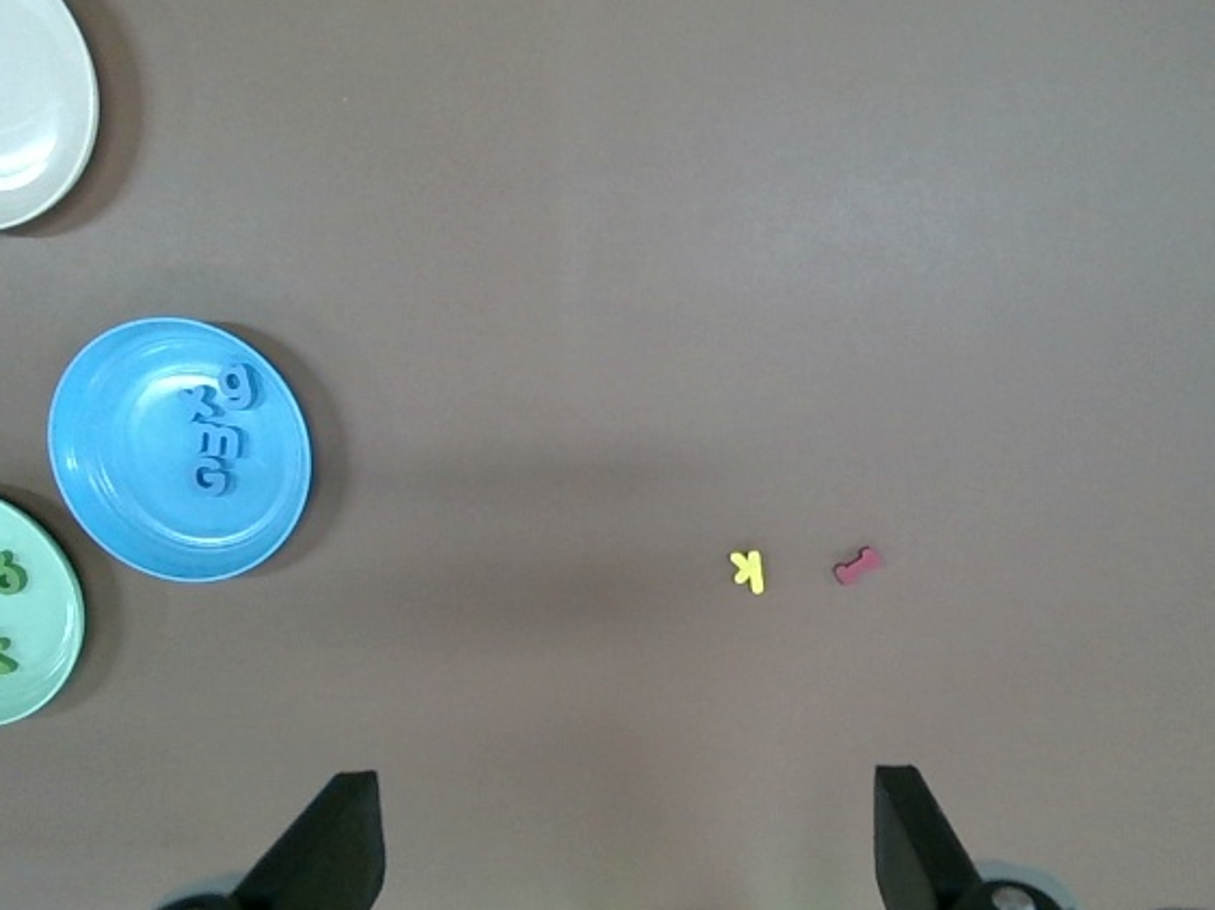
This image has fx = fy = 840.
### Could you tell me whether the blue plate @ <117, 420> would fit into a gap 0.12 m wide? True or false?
False

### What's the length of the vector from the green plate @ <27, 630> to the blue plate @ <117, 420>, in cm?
Close to 19.5 cm.

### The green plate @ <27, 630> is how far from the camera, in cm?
It's roughly 66.1 cm from the lens.

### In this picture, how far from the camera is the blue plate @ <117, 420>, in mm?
624 mm, roughly.

